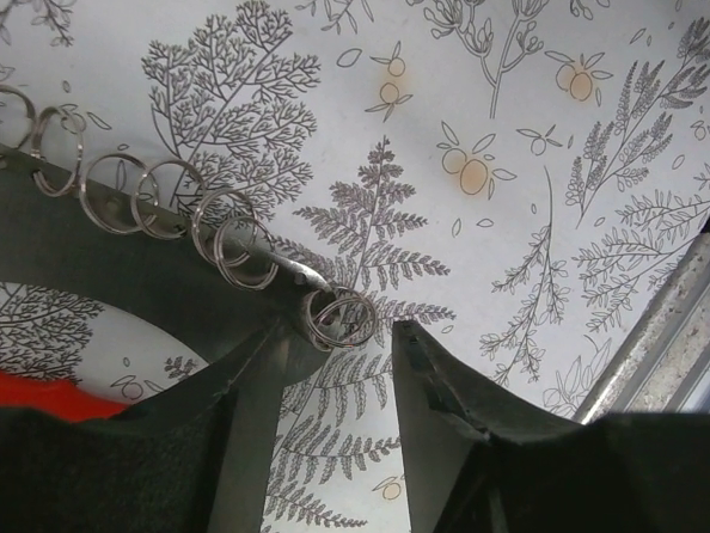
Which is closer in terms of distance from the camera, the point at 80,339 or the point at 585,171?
the point at 80,339

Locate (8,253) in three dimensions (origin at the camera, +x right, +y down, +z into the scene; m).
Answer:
(-0.099, -0.004, 0.130)

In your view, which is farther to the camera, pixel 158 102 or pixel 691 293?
pixel 691 293

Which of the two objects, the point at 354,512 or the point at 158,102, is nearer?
the point at 158,102

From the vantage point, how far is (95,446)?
0.138ft

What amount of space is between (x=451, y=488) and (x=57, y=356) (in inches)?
4.88

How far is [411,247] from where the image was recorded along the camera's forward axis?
0.169 meters

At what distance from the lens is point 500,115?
0.172m

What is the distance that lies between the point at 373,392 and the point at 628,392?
12.7 cm

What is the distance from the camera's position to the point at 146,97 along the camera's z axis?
135 mm

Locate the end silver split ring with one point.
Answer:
(341, 319)

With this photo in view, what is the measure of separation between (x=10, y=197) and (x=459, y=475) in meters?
0.136

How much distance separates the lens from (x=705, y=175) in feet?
0.681

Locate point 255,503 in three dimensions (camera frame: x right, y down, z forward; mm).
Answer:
(-22, 52, 101)

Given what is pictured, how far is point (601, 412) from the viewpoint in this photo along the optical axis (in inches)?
8.26

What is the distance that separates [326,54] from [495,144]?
0.227 feet

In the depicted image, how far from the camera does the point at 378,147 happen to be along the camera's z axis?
0.159m

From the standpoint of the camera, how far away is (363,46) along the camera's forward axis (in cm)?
15.2
